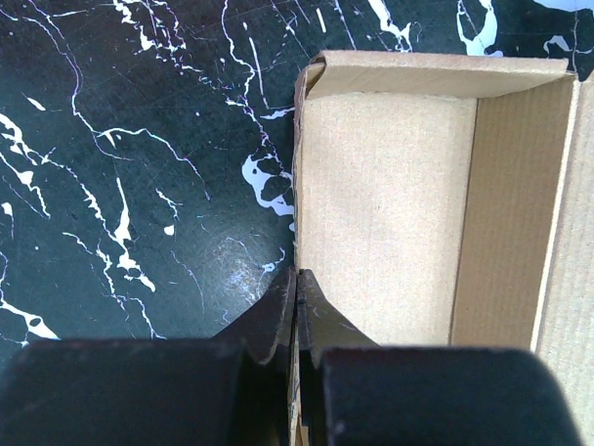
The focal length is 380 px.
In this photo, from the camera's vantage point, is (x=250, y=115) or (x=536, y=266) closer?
(x=536, y=266)

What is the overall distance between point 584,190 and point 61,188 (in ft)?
0.814

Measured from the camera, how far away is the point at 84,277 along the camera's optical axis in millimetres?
213

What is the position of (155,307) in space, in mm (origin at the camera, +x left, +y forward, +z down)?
(80, 214, 48)

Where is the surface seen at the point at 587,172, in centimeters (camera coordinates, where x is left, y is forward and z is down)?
(-11.2, 14.5, -1.9)

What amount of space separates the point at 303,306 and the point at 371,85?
10.9cm

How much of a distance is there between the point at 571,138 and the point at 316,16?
12.9 cm

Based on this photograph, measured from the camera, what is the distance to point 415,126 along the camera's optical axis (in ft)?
0.617

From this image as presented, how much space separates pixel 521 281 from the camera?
165 millimetres

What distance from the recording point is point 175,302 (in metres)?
0.214

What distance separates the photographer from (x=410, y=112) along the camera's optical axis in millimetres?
186

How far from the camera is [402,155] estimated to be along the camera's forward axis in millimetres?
191

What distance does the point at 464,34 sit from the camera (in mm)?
191

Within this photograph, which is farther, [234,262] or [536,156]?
[234,262]

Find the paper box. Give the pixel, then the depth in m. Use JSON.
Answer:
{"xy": [387, 196], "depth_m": 0.195}

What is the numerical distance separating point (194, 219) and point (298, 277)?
0.314 ft

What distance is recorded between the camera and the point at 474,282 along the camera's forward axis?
0.193 m

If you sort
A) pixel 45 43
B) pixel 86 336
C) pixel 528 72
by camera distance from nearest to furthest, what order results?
pixel 528 72 → pixel 45 43 → pixel 86 336
